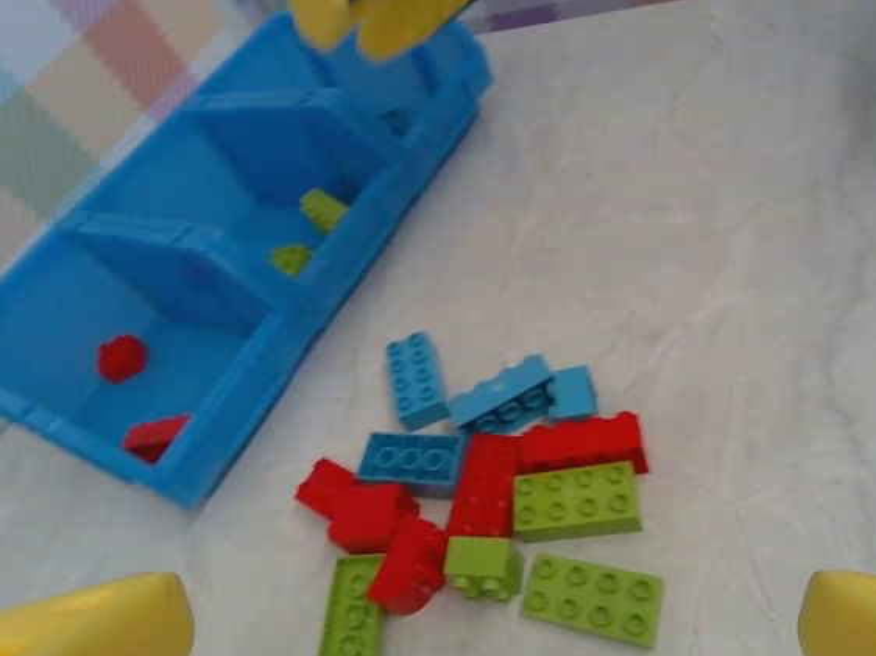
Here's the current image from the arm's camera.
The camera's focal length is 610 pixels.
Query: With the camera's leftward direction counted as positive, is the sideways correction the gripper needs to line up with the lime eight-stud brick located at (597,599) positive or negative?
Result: negative
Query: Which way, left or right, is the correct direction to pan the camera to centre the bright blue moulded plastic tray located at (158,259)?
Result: left
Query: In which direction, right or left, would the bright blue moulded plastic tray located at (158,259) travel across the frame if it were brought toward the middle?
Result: right
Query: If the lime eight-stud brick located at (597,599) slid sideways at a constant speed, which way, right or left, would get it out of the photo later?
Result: left
